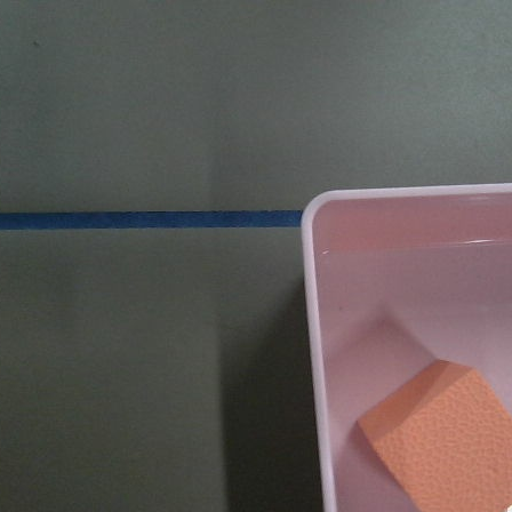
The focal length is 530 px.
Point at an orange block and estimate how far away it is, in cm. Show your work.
Location: (447, 439)
Edges: (403, 486), (505, 409)
Size in pixels = sqrt((505 - 403)^2 + (486 - 409)^2) = 128 px
Actual size ≈ 6.1 cm
Depth = focal length * actual size / size in pixels = 530 * 6.1 / 128 = 25.3 cm
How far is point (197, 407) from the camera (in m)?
0.312
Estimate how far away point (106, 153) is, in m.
0.325
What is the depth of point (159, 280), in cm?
31.8
